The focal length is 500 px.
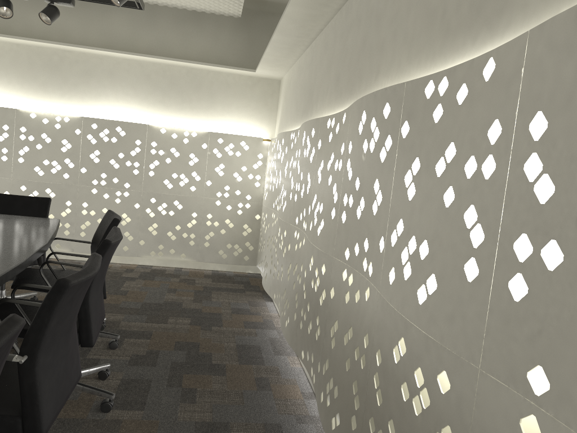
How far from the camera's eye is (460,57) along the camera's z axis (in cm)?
133

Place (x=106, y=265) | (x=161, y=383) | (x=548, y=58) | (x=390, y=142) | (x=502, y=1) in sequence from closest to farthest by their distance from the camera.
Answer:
(x=548, y=58)
(x=502, y=1)
(x=390, y=142)
(x=106, y=265)
(x=161, y=383)

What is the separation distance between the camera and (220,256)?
16.6 ft

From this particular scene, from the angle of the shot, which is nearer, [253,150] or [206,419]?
[206,419]

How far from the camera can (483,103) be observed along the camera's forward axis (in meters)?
1.08

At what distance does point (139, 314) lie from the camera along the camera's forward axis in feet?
11.5

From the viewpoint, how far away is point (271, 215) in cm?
439

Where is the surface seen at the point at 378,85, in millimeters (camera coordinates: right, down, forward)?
(358, -519, 1988)

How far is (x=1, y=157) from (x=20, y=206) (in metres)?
1.67

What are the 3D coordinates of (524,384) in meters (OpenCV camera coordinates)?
(0.41, 0.29, 0.87)

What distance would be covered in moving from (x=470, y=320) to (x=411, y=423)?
1.27 feet

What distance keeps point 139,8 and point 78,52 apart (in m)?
1.82

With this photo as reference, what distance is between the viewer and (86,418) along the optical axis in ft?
6.78

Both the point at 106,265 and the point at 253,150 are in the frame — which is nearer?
the point at 106,265

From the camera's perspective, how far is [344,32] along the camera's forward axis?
2.62 m

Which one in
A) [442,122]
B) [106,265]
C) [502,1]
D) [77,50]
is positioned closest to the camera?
[502,1]

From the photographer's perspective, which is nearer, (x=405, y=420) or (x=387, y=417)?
(x=405, y=420)

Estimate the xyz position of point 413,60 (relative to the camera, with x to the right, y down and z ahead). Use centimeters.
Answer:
(41, -52, 165)

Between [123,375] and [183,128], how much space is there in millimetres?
2919

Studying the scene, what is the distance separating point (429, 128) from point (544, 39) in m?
0.48

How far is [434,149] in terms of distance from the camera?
1.29 meters

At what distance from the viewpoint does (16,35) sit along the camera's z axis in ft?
15.4

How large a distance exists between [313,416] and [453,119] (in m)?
1.61
